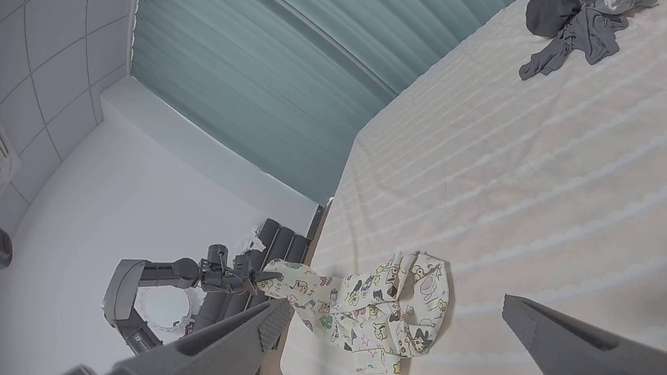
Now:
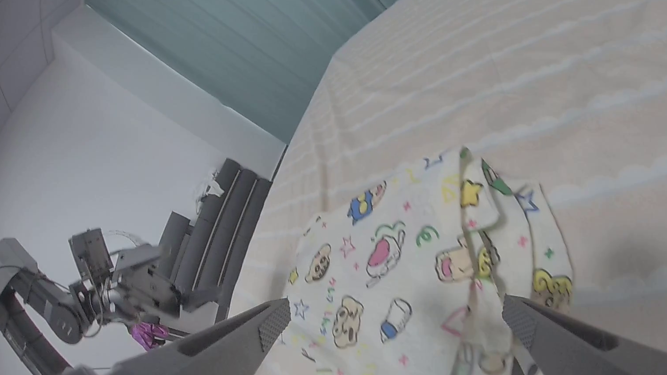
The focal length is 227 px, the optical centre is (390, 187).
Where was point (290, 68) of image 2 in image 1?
[320, 142]
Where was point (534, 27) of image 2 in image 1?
[471, 157]
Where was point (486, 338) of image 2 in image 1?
[417, 324]
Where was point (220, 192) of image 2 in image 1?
[262, 247]
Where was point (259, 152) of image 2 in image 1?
[296, 213]
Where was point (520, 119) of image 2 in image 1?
[449, 226]
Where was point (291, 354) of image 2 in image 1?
[337, 354]
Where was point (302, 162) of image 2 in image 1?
[339, 235]
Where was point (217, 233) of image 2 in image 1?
hidden
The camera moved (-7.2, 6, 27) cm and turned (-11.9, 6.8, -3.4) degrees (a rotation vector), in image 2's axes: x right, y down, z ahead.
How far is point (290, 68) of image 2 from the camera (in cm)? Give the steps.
Match in image 1: (320, 142)
Lens distortion: too large to triangulate
Estimated depth ~ 159.8 cm
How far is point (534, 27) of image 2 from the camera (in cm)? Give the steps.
Match in image 1: (471, 157)
Lens distortion: too large to triangulate
Estimated depth ~ 25.5 cm
